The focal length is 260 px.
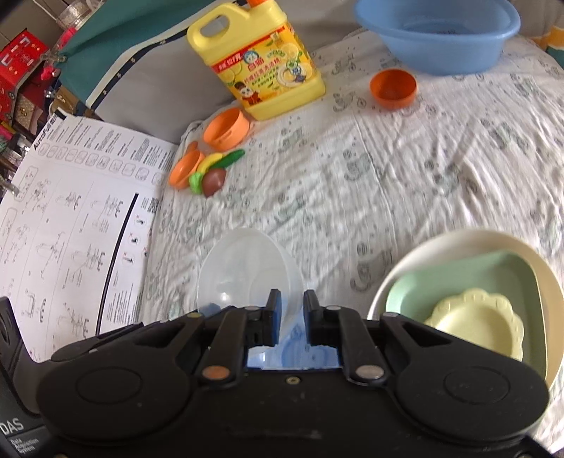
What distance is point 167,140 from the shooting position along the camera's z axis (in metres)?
0.681

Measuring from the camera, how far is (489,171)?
0.215 m

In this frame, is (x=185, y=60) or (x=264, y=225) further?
(x=185, y=60)

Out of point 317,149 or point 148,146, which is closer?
point 317,149

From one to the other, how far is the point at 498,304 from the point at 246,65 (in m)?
0.437

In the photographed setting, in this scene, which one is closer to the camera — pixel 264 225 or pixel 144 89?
pixel 264 225

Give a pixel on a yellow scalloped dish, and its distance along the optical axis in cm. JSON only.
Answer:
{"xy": [479, 323], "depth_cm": 16.5}

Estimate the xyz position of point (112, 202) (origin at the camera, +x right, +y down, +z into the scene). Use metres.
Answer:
(-0.428, -0.073, 0.519)

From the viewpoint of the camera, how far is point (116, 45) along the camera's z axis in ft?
1.344

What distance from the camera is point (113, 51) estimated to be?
41.8 centimetres

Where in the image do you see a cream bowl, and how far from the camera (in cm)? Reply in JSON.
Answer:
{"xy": [458, 242], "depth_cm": 19.7}

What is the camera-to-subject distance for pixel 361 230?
0.269 metres

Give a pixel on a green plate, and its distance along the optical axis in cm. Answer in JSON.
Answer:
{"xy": [458, 278], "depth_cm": 18.9}

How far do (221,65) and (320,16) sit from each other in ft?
0.761

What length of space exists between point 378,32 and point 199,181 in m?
0.370

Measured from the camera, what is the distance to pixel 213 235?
0.382m

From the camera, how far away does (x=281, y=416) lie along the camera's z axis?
43 mm

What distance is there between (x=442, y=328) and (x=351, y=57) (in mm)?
442

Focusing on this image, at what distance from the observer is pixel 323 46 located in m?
0.420

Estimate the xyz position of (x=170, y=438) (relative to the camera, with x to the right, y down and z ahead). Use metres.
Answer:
(-0.023, 0.038, 0.034)
